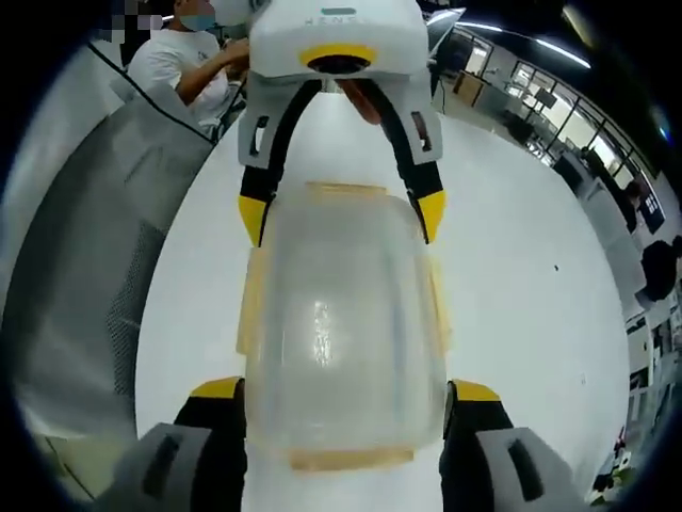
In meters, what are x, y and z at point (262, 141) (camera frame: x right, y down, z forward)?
(-0.048, -0.079, 0.115)

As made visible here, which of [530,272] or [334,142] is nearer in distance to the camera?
[530,272]

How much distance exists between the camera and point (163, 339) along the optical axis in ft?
0.511

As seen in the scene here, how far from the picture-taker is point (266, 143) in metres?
0.116

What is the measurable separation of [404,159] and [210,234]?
204 mm

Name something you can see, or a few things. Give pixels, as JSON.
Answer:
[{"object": "white shirt", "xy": [192, 64]}]

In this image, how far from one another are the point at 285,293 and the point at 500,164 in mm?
536

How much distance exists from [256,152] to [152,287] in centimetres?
18.1

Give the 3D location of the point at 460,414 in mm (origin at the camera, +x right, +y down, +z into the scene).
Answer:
(47, 57, 67)

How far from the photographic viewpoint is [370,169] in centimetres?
28.7

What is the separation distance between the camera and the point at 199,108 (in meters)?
0.529

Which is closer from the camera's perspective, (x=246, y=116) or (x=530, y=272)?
(x=246, y=116)

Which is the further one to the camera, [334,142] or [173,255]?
[334,142]

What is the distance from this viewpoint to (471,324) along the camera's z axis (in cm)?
19.8

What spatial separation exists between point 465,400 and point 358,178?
26.6cm

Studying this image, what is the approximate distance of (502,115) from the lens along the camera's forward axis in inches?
108.67

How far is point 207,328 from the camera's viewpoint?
170 millimetres

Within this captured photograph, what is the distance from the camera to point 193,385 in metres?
0.144
